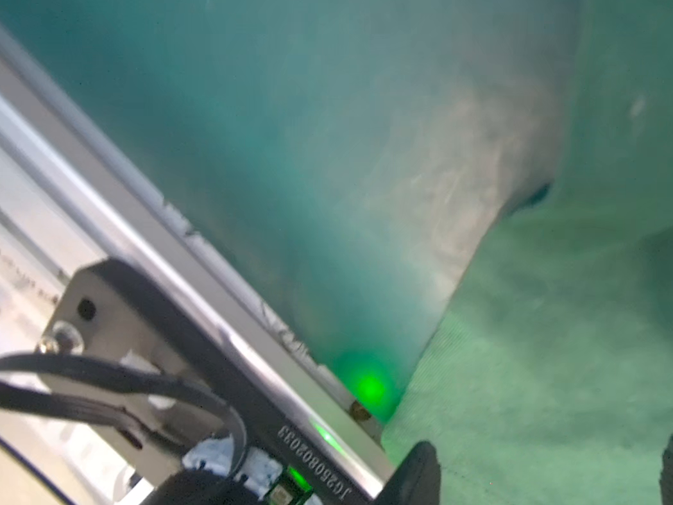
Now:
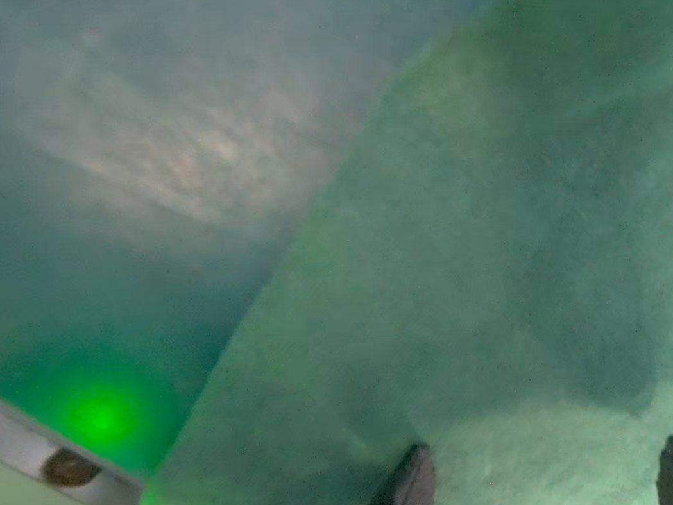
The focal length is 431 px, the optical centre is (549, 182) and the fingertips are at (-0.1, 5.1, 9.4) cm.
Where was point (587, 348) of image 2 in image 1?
[638, 413]
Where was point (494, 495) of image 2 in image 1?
[575, 503]
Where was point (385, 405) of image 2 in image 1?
[496, 424]
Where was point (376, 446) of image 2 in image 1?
[496, 443]
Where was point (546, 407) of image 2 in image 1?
[606, 451]
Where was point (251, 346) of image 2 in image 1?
[427, 370]
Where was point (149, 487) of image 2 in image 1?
[385, 430]
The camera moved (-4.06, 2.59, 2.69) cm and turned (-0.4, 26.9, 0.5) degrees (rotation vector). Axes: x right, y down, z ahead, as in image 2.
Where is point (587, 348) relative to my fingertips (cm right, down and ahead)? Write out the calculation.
Match in image 1: (638, 413)
Lens distortion: small
Corrected for the turn = (638, 413) rotated by (0.4, -26.9, -0.5) degrees = (434, 412)
Shift in x = 434 - 587 = -153 px
Pixels from centre = 434 - 549 = -115 px
Depth = (focal length * move right - pixels from centre * move ahead) / shift = (431 * (-4.06) - (-115) * 2.69) / (-153) = (-1749.86 - (-309.35)) / (-153) = -1440.51 / (-153) = 9.4 cm
Right of the camera: about 0.8 cm
Down from the camera: about 3.4 cm
Offset = (right, down, depth) - fingertips = (0.8, 3.4, 9.4) - (-0.1, 5.1, 9.4) = (0.9, -1.7, 0.0) cm
Between the fingers? maybe
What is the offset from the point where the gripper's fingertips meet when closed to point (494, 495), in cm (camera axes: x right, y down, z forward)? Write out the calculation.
Match in image 1: (575, 503)
Lens distortion: small
Corrected for the turn = (575, 503) rotated by (0.4, -26.9, -0.5) degrees = (366, 526)
Shift in x = 366 - 494 = -128 px
Pixels from centre = 366 - 549 = -183 px
Depth = (focal length * move right - pixels from centre * move ahead) / shift = (431 * (-4.06) - (-183) * 2.69) / (-128) = (-1749.86 - (-492.27)) / (-128) = -1257.59 / (-128) = 9.8 cm
Right of the camera: about -1.2 cm
Down from the camera: about 6.7 cm
Offset = (right, down, depth) - fingertips = (-1.2, 6.7, 9.8) - (-0.1, 5.1, 9.4) = (-1.1, 1.6, 0.4) cm
Between the fingers? maybe
